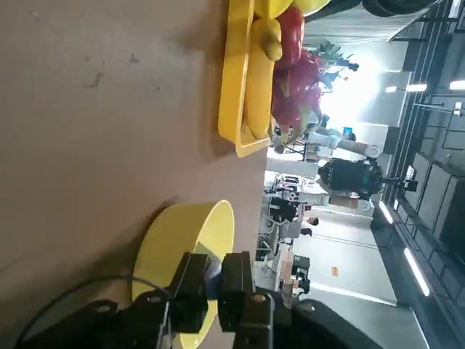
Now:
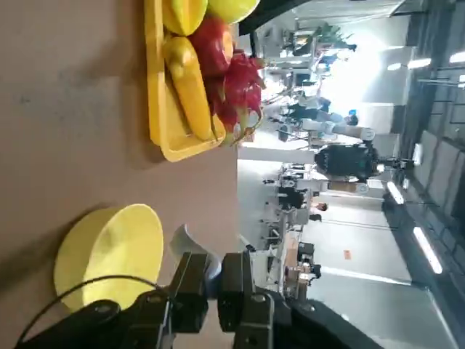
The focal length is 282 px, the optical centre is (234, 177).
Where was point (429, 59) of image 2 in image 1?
[425, 85]
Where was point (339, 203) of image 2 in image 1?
[330, 219]
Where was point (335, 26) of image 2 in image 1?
[336, 45]
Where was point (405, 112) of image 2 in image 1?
[398, 134]
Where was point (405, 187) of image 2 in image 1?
[395, 207]
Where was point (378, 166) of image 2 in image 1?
[383, 184]
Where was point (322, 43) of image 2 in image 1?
[326, 59]
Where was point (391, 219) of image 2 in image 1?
[379, 239]
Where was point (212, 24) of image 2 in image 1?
[293, 11]
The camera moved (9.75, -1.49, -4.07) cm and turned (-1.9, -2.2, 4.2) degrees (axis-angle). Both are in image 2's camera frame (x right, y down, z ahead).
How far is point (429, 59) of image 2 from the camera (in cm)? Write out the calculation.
Same point in image 1: (425, 85)
Lens distortion: small
Without the rotation = (425, 85) rotated by (1.9, 2.2, -4.2) degrees = (436, 57)
Parallax in x = 436 - 429 = 7 px, too small to triangulate
Depth ≈ 528.2 cm
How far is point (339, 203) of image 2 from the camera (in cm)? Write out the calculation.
Same point in image 1: (330, 219)
Lens distortion: small
Without the rotation = (330, 219) rotated by (1.9, 2.2, -4.2) degrees = (344, 202)
Parallax in x = 344 - 339 = 5 px, too small to triangulate
Depth ≈ 688.0 cm
